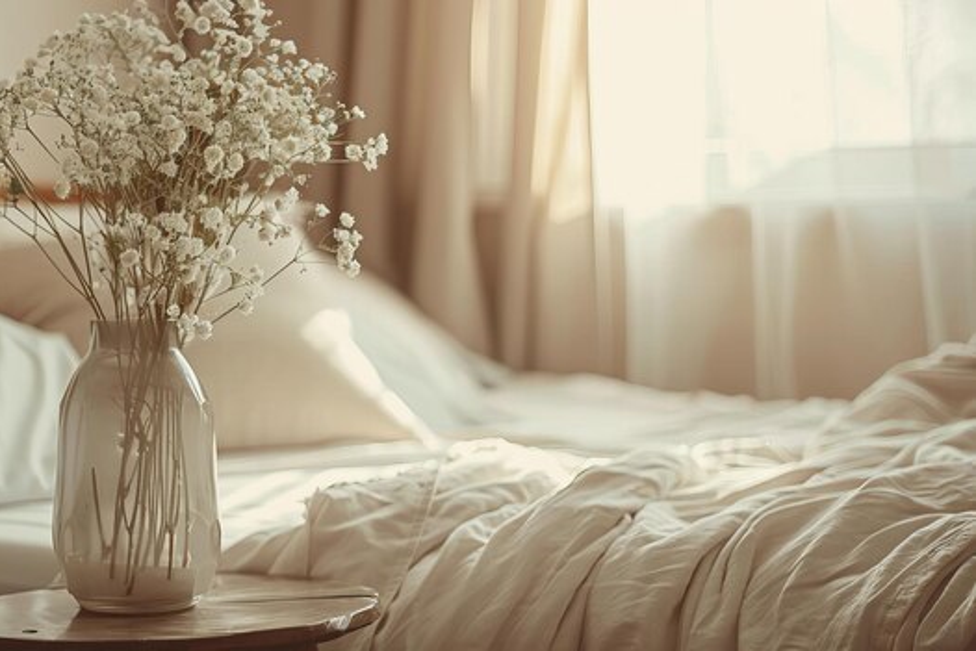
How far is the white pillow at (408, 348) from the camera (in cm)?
273.2
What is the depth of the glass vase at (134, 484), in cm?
133.9
